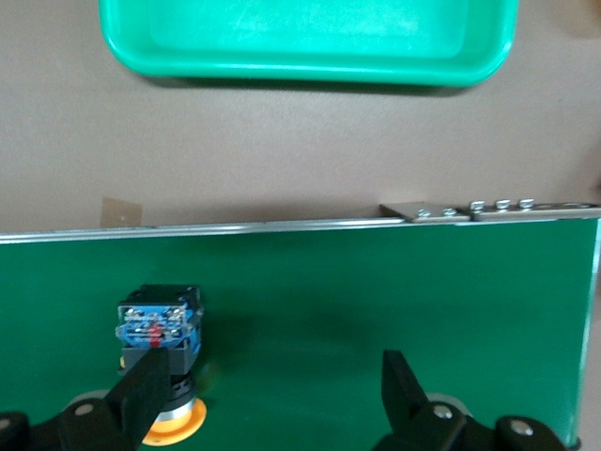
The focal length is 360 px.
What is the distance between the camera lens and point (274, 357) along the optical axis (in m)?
0.210

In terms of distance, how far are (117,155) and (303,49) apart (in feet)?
0.489

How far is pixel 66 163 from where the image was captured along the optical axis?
25.7 cm

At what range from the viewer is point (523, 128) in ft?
0.840

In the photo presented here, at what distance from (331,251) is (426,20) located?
171 mm

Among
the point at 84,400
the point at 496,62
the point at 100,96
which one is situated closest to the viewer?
the point at 84,400

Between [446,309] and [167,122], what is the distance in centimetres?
21.8

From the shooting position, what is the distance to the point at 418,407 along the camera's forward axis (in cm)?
11.1

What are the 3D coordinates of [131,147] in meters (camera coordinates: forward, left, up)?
(0.255, 0.121, 0.057)

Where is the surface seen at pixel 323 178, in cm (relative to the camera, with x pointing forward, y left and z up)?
(26.1, -1.5, 3.4)

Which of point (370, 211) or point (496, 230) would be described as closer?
point (496, 230)

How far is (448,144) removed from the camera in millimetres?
257

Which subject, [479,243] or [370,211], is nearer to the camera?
[479,243]

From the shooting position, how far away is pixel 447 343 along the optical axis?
0.212 meters

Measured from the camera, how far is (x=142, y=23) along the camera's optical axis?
233 millimetres

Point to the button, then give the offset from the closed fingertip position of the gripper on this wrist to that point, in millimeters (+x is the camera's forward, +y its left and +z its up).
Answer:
[157,329], offset (15, 61, 9)

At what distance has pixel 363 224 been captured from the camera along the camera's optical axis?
0.662 ft

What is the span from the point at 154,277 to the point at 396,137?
0.600ft
